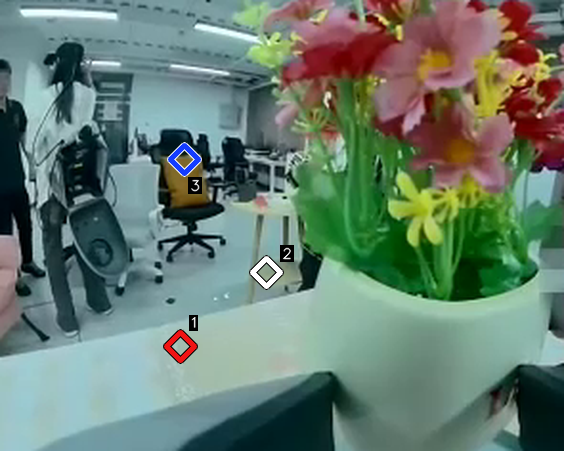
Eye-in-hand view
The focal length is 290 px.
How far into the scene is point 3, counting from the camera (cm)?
about 301 cm
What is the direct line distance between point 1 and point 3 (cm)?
about 285 cm
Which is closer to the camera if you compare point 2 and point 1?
point 1
